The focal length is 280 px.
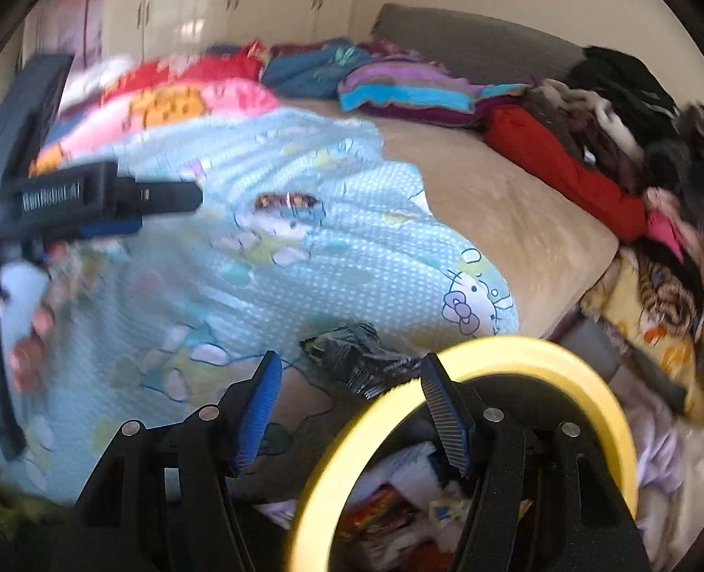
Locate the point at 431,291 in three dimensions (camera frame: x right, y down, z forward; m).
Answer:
(0.065, 0.004, 0.226)

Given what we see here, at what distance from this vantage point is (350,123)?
529mm

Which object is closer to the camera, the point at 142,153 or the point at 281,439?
the point at 281,439

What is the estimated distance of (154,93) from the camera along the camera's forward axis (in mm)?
381

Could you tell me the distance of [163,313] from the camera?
175mm

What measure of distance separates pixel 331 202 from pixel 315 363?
171 mm

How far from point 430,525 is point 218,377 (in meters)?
0.293

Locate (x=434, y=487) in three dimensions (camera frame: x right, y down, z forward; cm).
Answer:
(9.6, 23.5, 25.9)

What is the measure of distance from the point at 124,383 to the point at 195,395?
0.179 ft

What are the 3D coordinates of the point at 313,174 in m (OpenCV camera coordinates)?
(-0.047, -0.135, 0.323)

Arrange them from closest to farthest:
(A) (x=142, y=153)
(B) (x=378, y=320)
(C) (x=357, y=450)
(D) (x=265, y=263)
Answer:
1. (C) (x=357, y=450)
2. (B) (x=378, y=320)
3. (D) (x=265, y=263)
4. (A) (x=142, y=153)

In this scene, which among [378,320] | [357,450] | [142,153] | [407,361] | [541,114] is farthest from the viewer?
[541,114]

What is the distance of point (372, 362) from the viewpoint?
13.1cm

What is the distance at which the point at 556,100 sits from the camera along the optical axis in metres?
0.510

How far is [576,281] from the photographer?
37.7 cm

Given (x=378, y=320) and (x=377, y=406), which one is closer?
(x=377, y=406)

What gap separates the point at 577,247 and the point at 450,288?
342mm

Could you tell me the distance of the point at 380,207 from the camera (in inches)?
11.14

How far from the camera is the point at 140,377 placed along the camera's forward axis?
5.55 inches

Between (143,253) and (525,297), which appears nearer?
(143,253)

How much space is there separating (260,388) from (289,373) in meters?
0.080

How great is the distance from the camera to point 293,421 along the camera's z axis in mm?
158

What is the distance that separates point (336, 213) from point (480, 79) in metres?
1.409
